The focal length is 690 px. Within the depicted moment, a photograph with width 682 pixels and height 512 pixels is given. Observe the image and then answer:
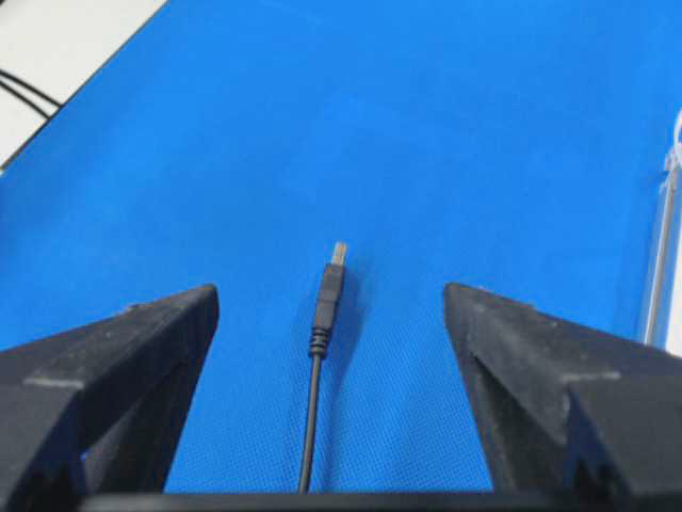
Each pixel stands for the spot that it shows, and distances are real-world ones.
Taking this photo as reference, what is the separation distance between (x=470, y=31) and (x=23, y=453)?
34.2 centimetres

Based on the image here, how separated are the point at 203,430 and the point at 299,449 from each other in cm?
3.3

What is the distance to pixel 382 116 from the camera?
325 mm

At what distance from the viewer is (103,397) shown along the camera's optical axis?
9.7 centimetres

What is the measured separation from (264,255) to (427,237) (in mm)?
68

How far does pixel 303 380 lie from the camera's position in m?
0.24

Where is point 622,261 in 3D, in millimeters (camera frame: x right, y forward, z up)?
(118, 286, 2)

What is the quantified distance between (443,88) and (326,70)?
58 mm

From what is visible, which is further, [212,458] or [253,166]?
[253,166]

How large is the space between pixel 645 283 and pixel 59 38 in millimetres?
292

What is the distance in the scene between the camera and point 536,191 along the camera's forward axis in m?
0.31

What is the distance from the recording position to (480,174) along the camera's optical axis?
309mm

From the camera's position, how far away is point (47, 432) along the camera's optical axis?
82 millimetres

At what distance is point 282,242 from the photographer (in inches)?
10.95

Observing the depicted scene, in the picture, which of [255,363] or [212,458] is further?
[255,363]

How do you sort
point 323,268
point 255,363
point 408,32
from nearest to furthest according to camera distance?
point 255,363
point 323,268
point 408,32

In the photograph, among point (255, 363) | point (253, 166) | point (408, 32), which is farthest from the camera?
point (408, 32)

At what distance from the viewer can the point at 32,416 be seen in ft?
0.28

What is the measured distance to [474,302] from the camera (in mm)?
132

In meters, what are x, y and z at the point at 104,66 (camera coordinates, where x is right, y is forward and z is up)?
(-0.110, 0.329, 0.094)

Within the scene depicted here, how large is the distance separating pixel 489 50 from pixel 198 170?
16.9cm

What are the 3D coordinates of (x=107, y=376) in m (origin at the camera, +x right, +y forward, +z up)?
(-0.033, 0.099, -0.016)

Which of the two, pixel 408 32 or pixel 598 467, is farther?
pixel 408 32
